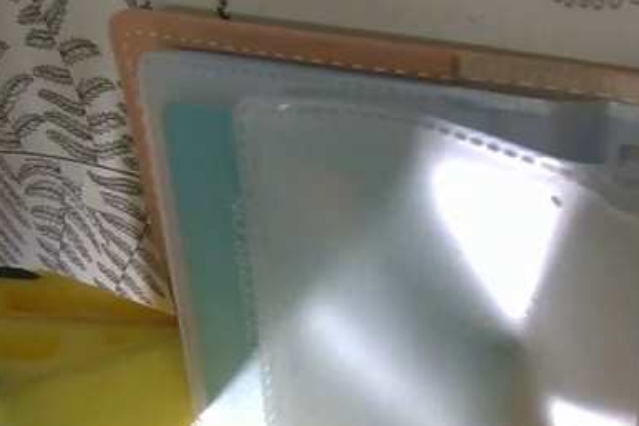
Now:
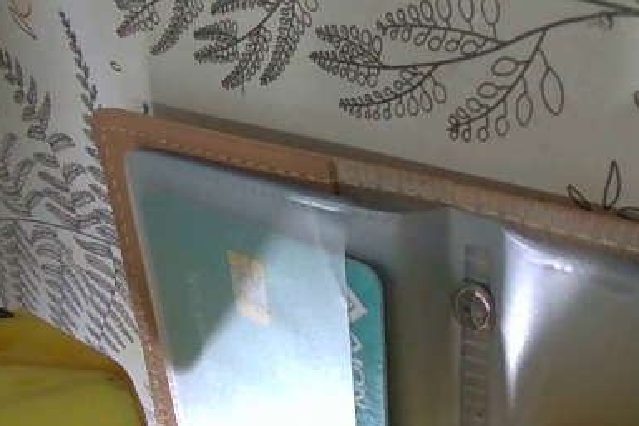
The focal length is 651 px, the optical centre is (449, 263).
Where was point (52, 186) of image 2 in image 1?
[58, 108]
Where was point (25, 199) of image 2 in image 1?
[15, 126]
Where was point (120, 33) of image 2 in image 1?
out of view
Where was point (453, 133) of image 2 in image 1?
out of view
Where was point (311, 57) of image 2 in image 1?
out of view
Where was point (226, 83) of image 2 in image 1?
out of view
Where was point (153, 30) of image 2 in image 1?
out of view
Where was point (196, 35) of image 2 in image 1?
out of view
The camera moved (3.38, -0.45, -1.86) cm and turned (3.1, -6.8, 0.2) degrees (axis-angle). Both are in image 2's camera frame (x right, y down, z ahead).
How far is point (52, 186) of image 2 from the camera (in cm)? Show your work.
Match in image 1: (58, 108)
Lens distortion: small
Without the rotation = (58, 108) rotated by (-3.1, 6.8, -0.2) degrees = (160, 154)
Disparity in x = 160 - 52 = 108 px
Pixels from centre = 160 - 449 = -289 px
Depth = (focal length × move right - pixels from centre × move ahead) / disparity = (651 × 3.38 - (-289) × (-1.86)) / 108 = (2200.38 - 537.54) / 108 = 1662.84 / 108 = 15.4 cm
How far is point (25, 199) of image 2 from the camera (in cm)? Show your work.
Match in image 1: (15, 126)
Lens distortion: too large to triangulate
Depth by eye ≈ 16.2 cm
